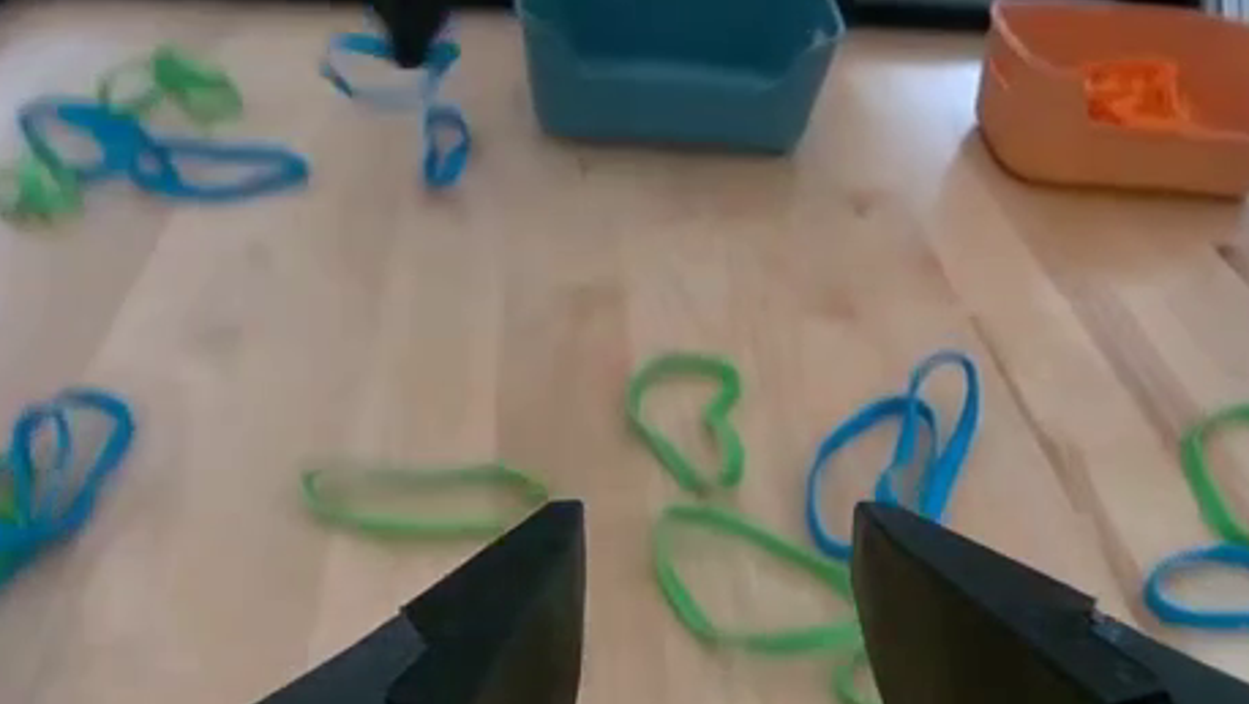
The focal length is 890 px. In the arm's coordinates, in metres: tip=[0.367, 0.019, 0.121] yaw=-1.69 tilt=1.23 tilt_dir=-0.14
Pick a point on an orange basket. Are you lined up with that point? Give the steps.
Orange basket: pixel (1160, 96)
Spot straight below the gripper: below the picture
Offset right in the picture ≈ 0.252 m
Offset up in the picture ≈ 0.365 m
Picture right, in the arm's axes = (cos(yaw), sin(yaw)) = (cos(-1.69), sin(-1.69)) = (-0.119, -0.993)
Picture up, in the arm's axes = (-sin(yaw), cos(yaw)) = (0.993, -0.119)
Move = offset right * picture right + offset up * picture up = 0.252 * (-0.119, -0.993) + 0.365 * (0.993, -0.119) = (0.332, -0.294) m
New position = tip + move = (0.367, 0.019) + (0.332, -0.294) = (0.699, -0.275) m
Distance to move = sqrt(0.332^2 + (-0.294)^2) = 0.443 m
Lined up (within 0.02 m)? 0.443 >= 0.02, so no
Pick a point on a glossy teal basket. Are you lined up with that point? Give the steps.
Glossy teal basket: pixel (680, 47)
Spot straight below the gripper: below the picture
Offset right in the picture ≈ 0.013 m
Offset up in the picture ≈ 0.427 m
Picture right, in the arm's axes = (cos(yaw), sin(yaw)) = (cos(-1.69), sin(-1.69)) = (-0.119, -0.993)
Picture up, in the arm's axes = (-sin(yaw), cos(yaw)) = (0.993, -0.119)
Move = offset right * picture right + offset up * picture up = 0.013 * (-0.119, -0.993) + 0.427 * (0.993, -0.119) = (0.422, -0.064) m
New position = tip + move = (0.367, 0.019) + (0.422, -0.064) = (0.789, -0.045) m
Distance to move = sqrt(0.422^2 + (-0.064)^2) = 0.427 m
Lined up (within 0.02 m)? 0.427 >= 0.02, so no
